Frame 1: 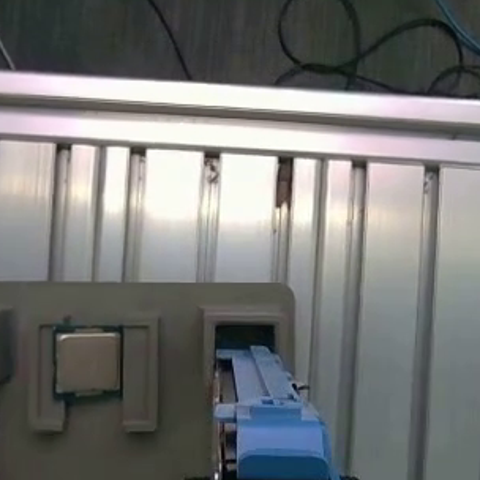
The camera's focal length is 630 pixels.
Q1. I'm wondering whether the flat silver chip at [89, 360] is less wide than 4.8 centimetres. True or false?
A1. True

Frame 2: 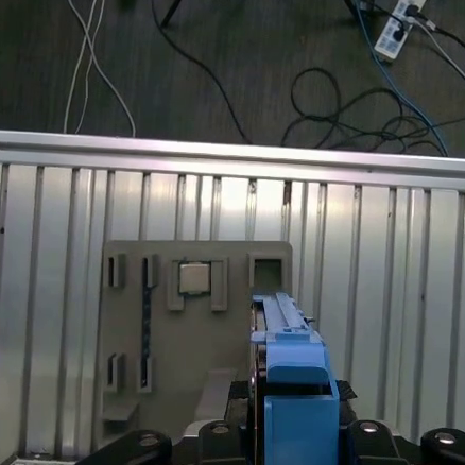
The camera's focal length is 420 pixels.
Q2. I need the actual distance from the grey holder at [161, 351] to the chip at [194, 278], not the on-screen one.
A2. Approx. 9.0 centimetres

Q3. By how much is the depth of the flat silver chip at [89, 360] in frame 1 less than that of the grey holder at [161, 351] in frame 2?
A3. 14.5 centimetres

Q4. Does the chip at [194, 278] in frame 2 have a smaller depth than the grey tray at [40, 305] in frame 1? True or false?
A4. False

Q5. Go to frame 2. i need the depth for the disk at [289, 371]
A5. Approx. 12.4 centimetres

